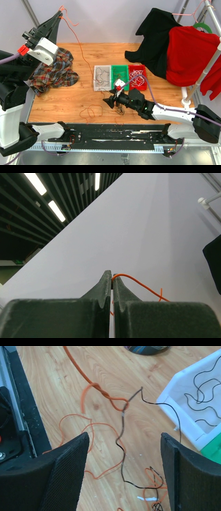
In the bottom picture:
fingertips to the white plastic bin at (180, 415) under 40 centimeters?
yes
